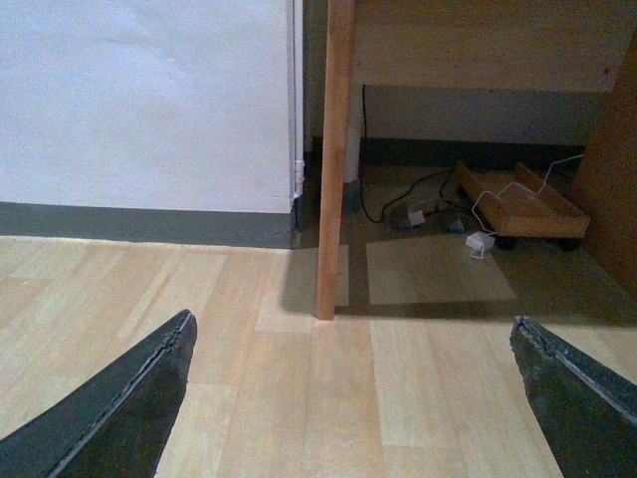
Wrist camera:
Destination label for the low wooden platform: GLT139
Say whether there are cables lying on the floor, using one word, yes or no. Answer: Yes
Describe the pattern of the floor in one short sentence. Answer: The floor has a light wood grain with visible plank seams.
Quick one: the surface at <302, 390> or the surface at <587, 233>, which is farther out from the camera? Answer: the surface at <587, 233>
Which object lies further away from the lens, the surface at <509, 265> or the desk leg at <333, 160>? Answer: the surface at <509, 265>
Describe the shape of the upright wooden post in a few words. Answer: Long, straight and narrow
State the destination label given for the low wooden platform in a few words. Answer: GLT139
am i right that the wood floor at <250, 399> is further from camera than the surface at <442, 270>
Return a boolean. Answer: false
